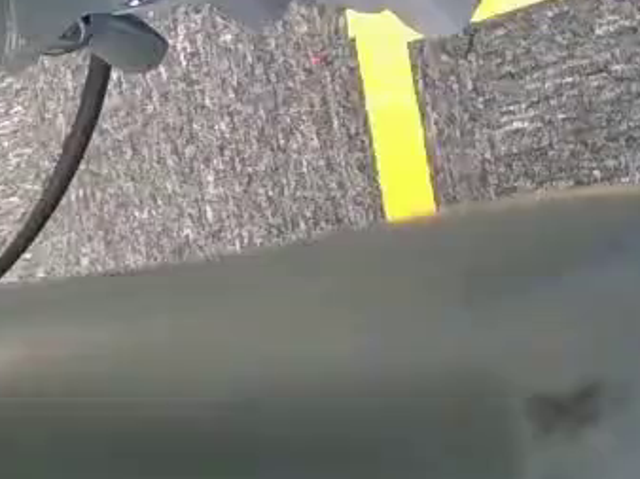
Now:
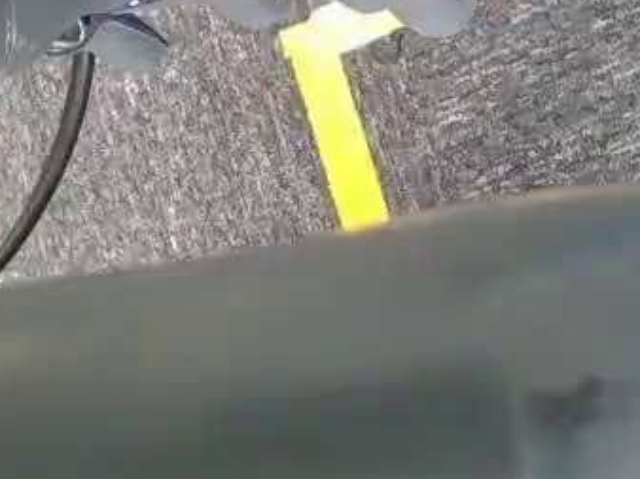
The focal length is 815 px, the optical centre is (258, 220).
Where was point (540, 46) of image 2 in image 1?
[622, 62]
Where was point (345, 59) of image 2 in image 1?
[412, 47]
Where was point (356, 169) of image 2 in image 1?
[409, 162]
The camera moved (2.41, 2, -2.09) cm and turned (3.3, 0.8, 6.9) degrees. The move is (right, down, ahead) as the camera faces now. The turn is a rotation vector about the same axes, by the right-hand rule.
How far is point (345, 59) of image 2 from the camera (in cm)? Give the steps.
Match in image 1: (412, 47)
Lens distortion: small
Corrected for the turn = (412, 47) rotated by (-3.3, -0.8, -6.9) degrees = (380, 79)
Shift in x = 380 - 345 = 35 px
Pixels from centre = 380 - 258 = 122 px
Depth = (focal length * move right - pixels from centre * move ahead) / shift = (815 * 2.41 - 122 * (-2.09)) / 35 = (1964.15 - (-254.98)) / 35 = 2219.13 / 35 = 63.4 cm
